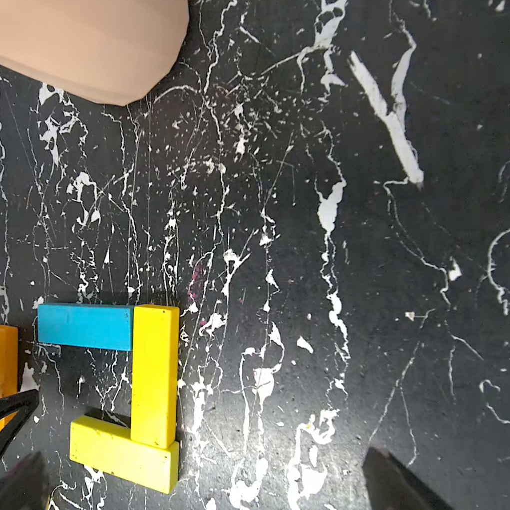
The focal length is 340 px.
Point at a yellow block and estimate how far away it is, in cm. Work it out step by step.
Pixel: (105, 449)
Endpoints: (117, 476), (130, 432)
Size in pixels = √((130 − 117)² + (476 − 432)²) = 46 px
True size ≈ 3.2 cm
Distance from the camera = focal length × true size ÷ size in pixels = 340 × 3.2 ÷ 46 = 23.7 cm
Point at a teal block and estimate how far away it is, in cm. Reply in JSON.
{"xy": [89, 326], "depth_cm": 25.4}
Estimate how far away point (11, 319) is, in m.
0.31
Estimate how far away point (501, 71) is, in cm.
16.9
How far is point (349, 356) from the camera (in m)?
0.20
